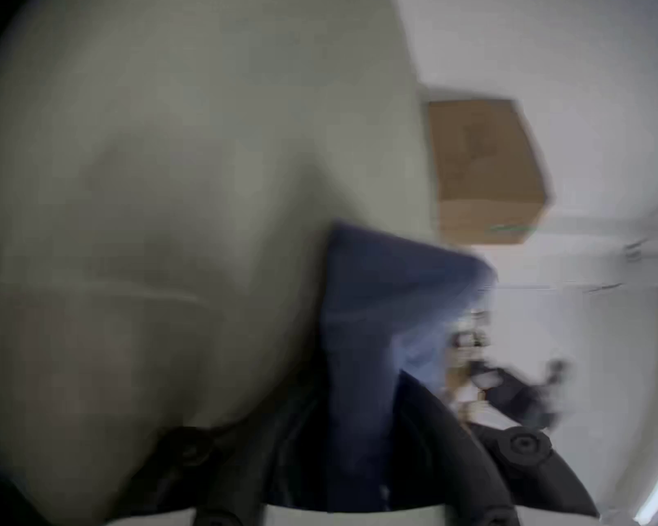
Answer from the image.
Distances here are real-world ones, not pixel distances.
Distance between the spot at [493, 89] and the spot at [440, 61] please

30.2 cm

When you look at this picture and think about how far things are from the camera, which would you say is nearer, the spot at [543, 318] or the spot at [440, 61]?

The spot at [440, 61]

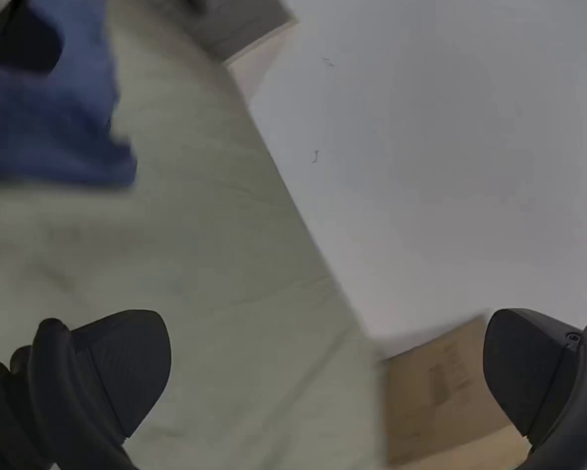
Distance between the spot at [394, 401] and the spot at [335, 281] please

50.5 cm

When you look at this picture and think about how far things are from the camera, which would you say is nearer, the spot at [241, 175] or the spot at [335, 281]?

The spot at [241, 175]

